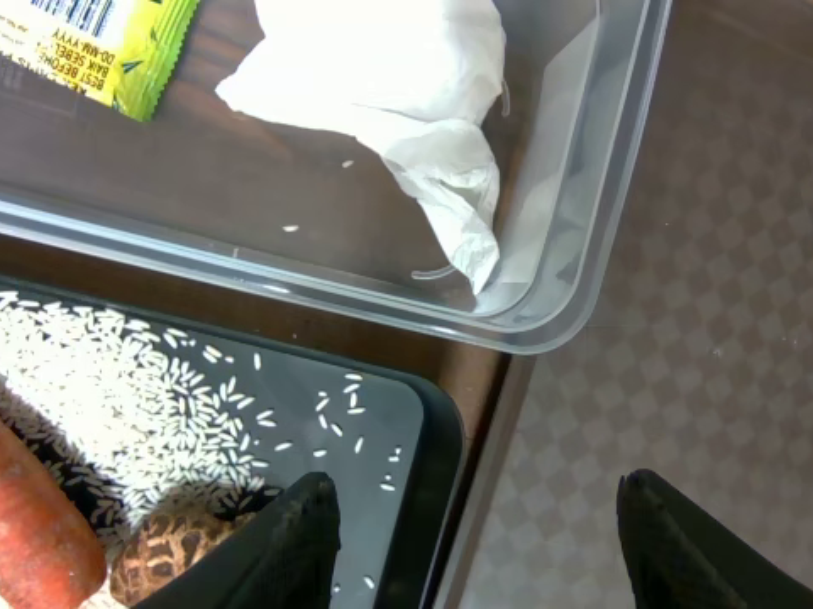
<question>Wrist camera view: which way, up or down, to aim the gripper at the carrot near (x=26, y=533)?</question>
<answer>down</answer>
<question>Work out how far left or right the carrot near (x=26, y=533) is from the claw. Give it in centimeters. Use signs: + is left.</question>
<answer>+14.7</answer>
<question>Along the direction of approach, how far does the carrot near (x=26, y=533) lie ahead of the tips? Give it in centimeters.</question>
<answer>5.5</answer>
